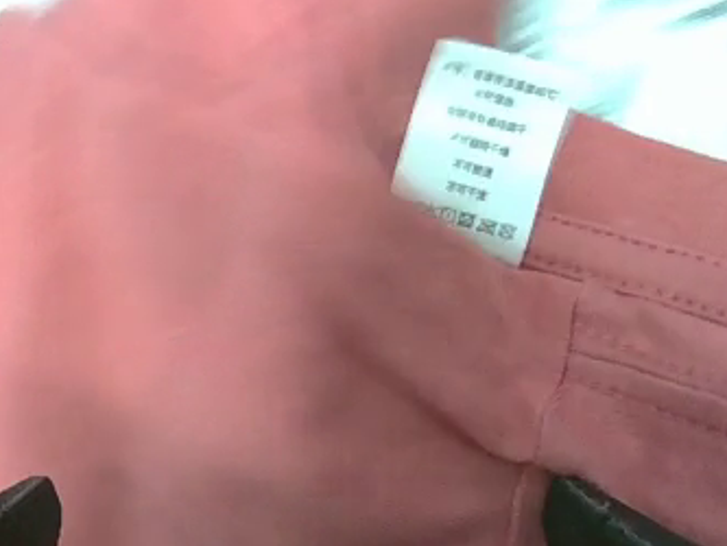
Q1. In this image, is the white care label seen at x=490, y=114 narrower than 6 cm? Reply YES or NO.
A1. YES

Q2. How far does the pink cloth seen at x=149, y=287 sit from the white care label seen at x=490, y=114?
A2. ~7.1 cm

